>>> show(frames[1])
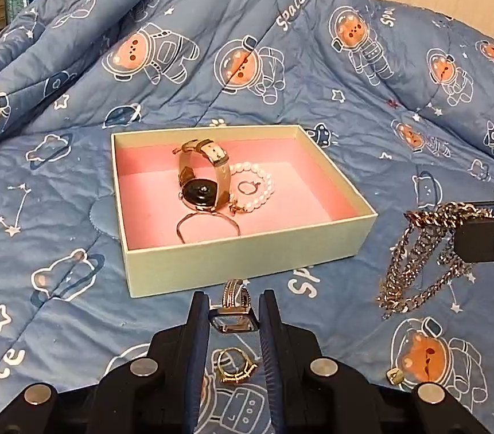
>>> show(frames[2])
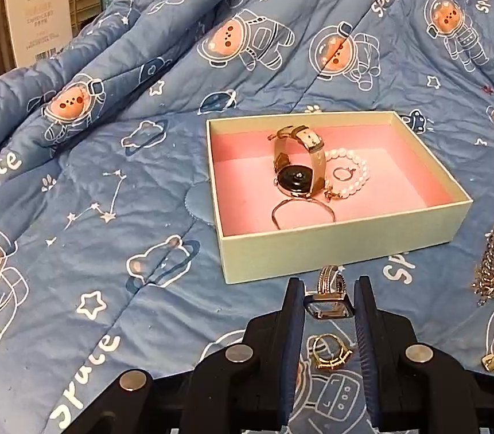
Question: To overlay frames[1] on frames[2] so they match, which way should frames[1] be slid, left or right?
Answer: Right.

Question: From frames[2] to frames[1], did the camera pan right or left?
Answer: Right.

